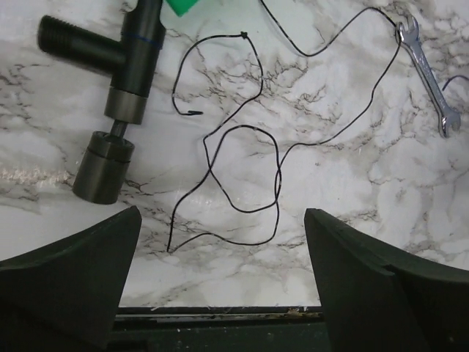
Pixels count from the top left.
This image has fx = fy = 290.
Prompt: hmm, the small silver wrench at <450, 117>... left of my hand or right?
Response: From what I can see, right.

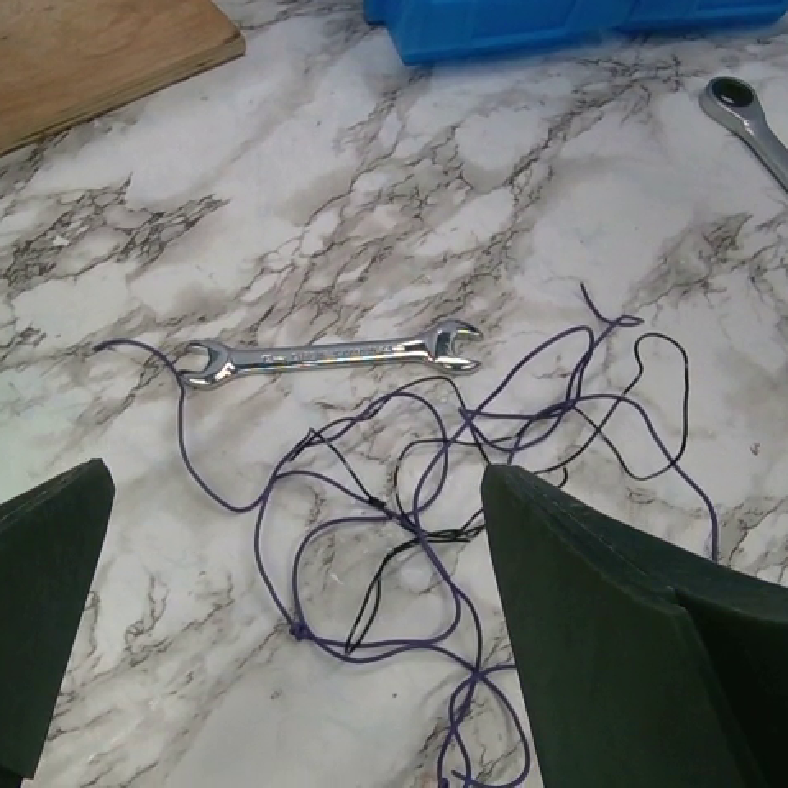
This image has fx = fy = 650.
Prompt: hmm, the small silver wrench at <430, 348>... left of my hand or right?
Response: From what I can see, right.

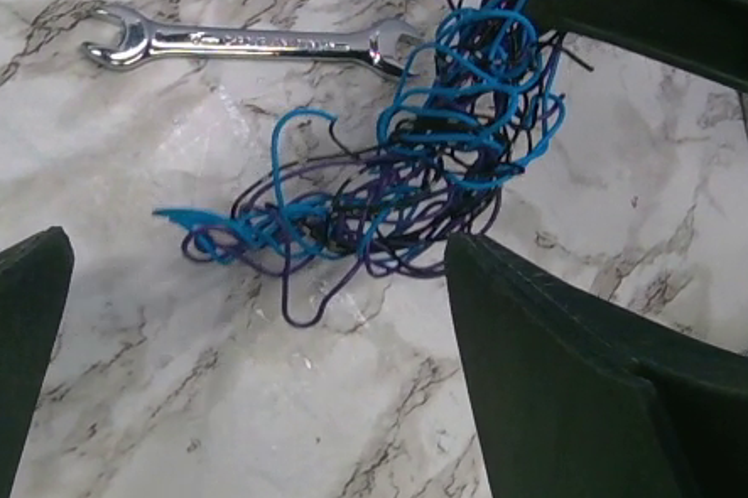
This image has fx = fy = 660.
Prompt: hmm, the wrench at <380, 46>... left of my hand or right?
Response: From what I can see, right.

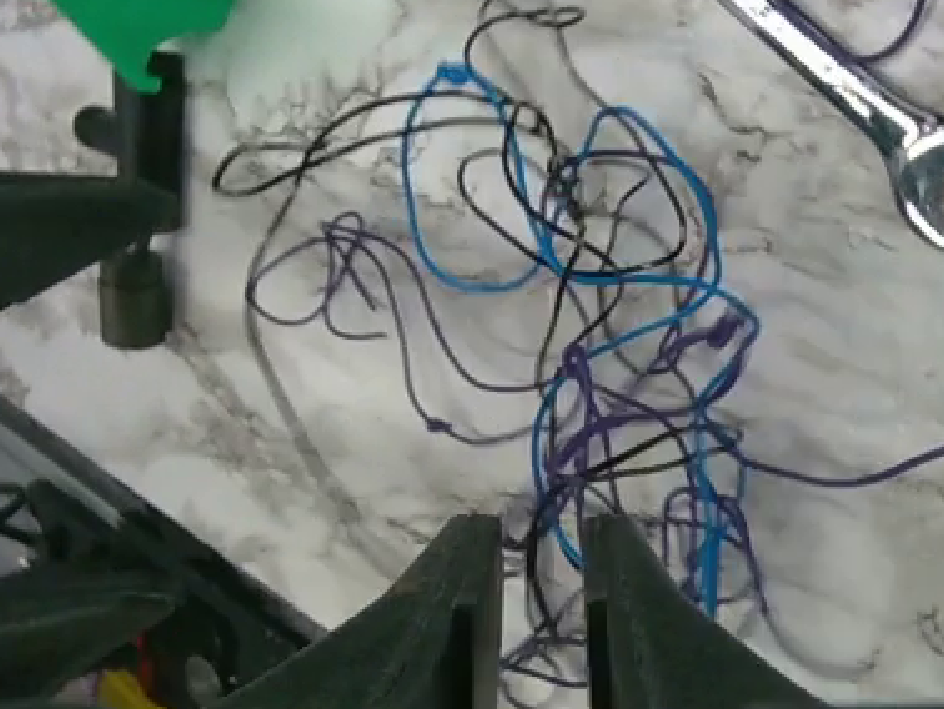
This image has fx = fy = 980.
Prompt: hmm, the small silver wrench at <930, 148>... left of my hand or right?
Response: From what I can see, right.

